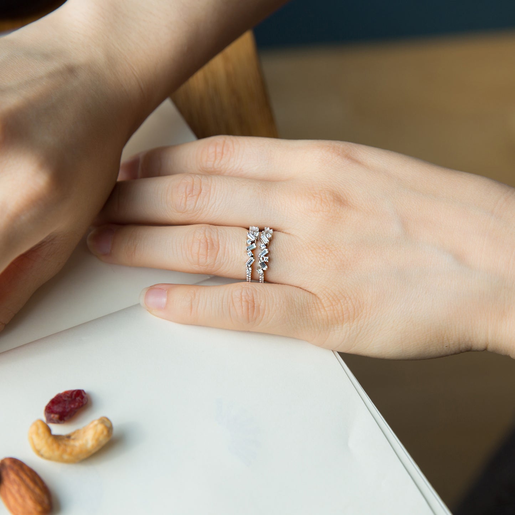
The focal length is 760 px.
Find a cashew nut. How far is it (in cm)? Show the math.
Location: (70, 441)
Edge pixels: (32, 445), (111, 435)
Size in the image = sqrt((111 - 32)^2 + (445 - 435)^2) = 80 px
Physical size ≈ 2.4 cm
Depth = focal length * physical size / size in the image = 760 * 2.4 / 80 = 22.8 cm
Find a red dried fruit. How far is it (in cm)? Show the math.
Location: (65, 406)
Edge pixels: (46, 418), (85, 392)
Size in the image = sqrt((85 - 46)^2 + (418 - 392)^2) = 47 px
Physical size ≈ 1.5 cm
Depth = focal length * physical size / size in the image = 760 * 1.5 / 47 = 24.3 cm
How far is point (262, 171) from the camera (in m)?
0.296
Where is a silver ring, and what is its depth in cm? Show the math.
Location: (263, 253)
Edge pixels: (260, 282), (267, 227)
Size in the image = sqrt((267 - 260)^2 + (282 - 227)^2) = 55 px
Physical size ≈ 2.0 cm
Depth = focal length * physical size / size in the image = 760 * 2.0 / 55 = 27.6 cm
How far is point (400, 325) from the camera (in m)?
0.266
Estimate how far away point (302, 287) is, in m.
0.274
